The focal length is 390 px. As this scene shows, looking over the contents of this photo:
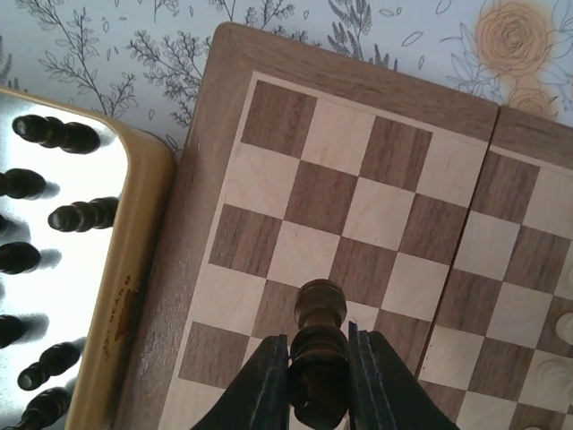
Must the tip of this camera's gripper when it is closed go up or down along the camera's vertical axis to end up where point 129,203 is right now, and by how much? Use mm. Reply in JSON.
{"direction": "up", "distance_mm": 39}

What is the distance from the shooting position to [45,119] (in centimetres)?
17.5

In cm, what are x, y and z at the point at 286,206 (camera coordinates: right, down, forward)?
(0.0, -0.4, 19.0)

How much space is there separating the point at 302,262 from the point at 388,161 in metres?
0.07

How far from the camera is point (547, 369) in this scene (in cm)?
19.1

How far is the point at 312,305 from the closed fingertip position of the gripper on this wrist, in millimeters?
19

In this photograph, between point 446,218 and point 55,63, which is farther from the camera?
point 55,63

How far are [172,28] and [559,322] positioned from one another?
258 mm

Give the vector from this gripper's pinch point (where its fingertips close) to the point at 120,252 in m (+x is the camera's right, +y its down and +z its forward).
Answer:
(-0.079, -0.019, 0.074)

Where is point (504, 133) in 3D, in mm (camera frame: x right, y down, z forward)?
(109, -41, 184)

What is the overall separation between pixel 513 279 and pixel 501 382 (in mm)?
56

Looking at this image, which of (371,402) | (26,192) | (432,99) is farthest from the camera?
(26,192)

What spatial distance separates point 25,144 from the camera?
212mm

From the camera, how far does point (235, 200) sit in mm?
191

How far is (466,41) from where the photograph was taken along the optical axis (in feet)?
0.67

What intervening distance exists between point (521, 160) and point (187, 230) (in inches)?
6.72

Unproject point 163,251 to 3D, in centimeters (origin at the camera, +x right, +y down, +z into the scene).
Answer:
(-6.0, 1.8, 19.3)

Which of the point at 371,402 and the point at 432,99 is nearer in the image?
the point at 371,402

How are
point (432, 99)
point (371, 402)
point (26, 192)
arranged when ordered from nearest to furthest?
1. point (371, 402)
2. point (432, 99)
3. point (26, 192)

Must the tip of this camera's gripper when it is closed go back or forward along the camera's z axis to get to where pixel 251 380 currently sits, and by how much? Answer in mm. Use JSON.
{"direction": "back", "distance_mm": 26}

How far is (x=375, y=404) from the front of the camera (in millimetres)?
62

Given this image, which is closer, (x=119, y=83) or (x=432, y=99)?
(x=432, y=99)

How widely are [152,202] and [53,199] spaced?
0.213ft

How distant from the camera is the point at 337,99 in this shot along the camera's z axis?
185 mm

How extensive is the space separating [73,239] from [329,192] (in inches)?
5.50

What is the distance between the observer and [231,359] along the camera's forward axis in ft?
0.65

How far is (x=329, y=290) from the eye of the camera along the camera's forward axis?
118 mm
